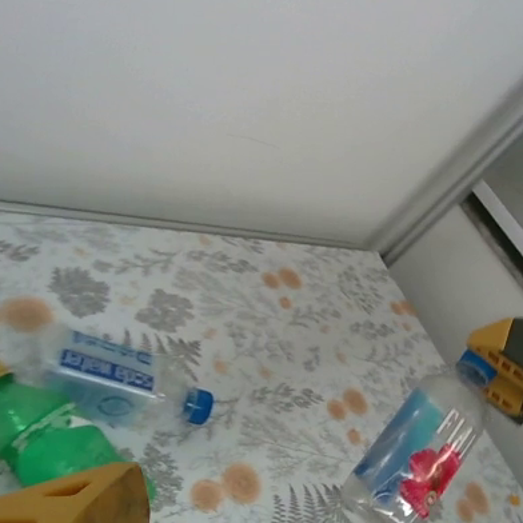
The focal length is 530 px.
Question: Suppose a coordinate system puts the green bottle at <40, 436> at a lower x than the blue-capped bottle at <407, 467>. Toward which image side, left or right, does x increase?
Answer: right

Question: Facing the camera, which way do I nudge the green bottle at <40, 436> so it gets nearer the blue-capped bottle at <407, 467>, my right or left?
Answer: left

